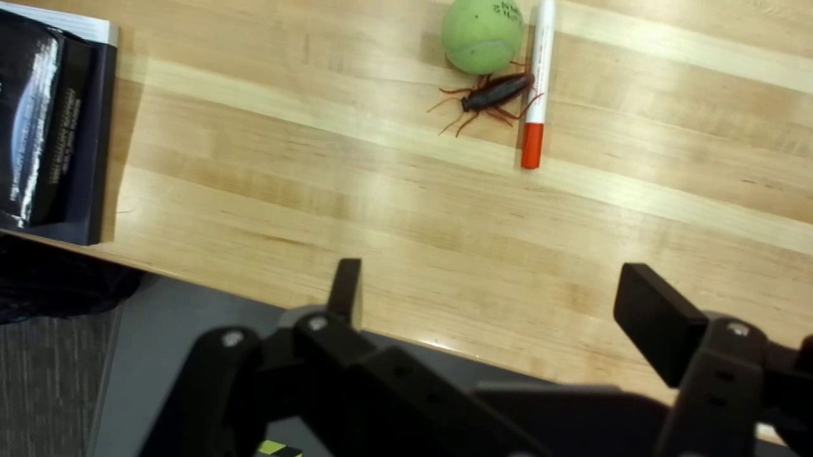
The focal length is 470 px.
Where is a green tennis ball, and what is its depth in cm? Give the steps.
Pixel: (481, 35)
Endpoints: (441, 37), (521, 37)
Size in pixels = 521 - 441 = 80 px
True size ≈ 6.2 cm
Distance from the camera = focal length × true size / size in pixels = 470 × 6.2 / 80 = 36.4 cm
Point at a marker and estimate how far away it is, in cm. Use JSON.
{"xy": [543, 35], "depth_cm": 38.7}
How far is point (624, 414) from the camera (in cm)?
8.8
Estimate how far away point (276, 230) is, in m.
0.445
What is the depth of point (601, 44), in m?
0.401
